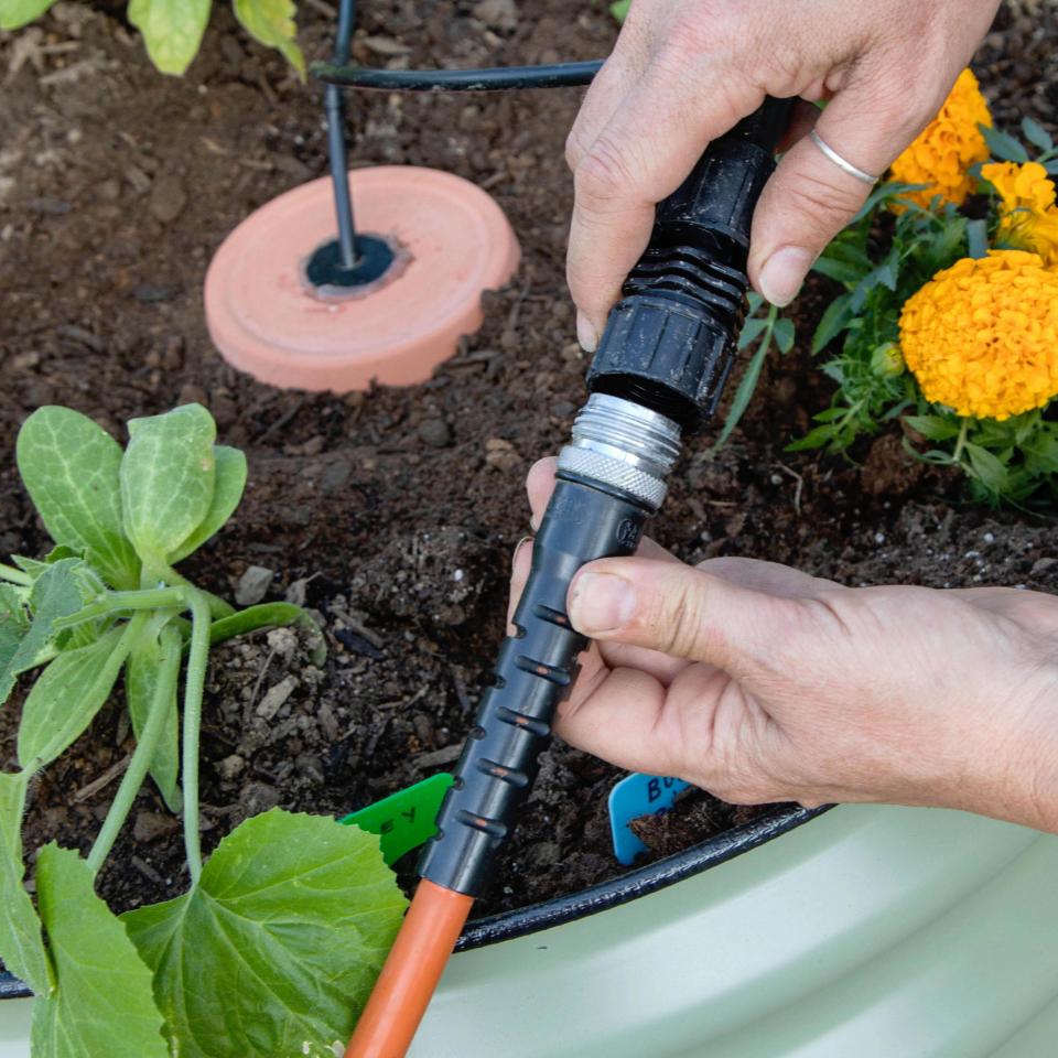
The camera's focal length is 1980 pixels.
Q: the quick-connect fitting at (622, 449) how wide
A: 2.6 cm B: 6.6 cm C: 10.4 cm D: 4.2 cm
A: A
